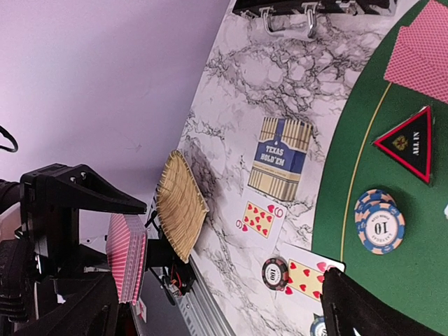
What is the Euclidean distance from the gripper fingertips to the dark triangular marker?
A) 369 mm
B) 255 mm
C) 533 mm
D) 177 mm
D) 177 mm

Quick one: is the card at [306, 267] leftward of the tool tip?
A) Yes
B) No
B) No

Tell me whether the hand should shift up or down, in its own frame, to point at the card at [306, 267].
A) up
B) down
B) down

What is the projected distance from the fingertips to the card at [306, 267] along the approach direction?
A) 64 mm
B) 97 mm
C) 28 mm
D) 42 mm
B) 97 mm

